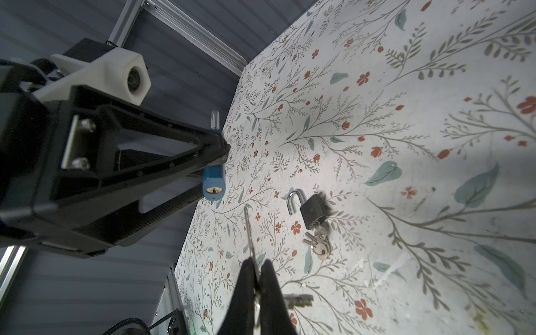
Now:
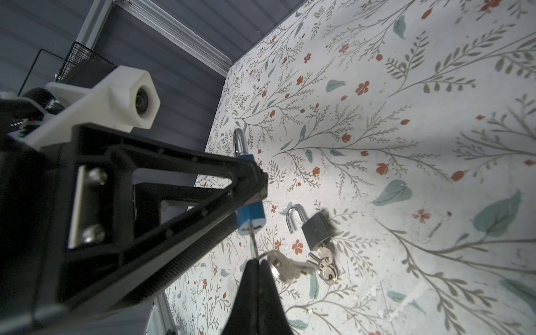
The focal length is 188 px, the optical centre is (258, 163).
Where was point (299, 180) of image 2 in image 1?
[301, 167]
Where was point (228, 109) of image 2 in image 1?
[240, 106]
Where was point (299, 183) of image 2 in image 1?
[301, 170]
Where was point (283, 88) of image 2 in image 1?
[291, 83]
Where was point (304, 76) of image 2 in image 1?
[311, 71]
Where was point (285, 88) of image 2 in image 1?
[293, 82]
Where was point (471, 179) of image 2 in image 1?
[455, 157]
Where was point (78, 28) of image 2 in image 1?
[111, 30]
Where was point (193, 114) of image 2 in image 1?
[208, 110]
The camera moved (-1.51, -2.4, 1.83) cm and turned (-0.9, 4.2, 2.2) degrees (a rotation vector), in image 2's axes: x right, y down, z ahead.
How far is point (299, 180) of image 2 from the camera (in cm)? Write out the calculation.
Match in image 1: (301, 167)
Lens distortion: small
With the camera's turn undone = (301, 167) rotated by (0.9, -4.2, -2.2) degrees = (287, 163)
Shift in y = 163 - 180 = -17 px
Pixels from centre = 163 - 163 = 0 px
Depth = (focal length · move down - pixels from centre · move ahead) / shift = (188 · (-2.4) - 0 · 1.83) / (-17) = (-451.2 - 0) / (-17) = -451.2 / (-17) = 26.5 cm
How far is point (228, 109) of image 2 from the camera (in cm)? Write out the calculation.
Match in image 1: (240, 106)
Lens distortion: small
With the camera's turn undone = (240, 106) rotated by (0.9, -4.2, -2.2) degrees = (224, 103)
Shift in y = 103 - 109 = -6 px, too small to triangulate
Depth ≈ 56.6 cm
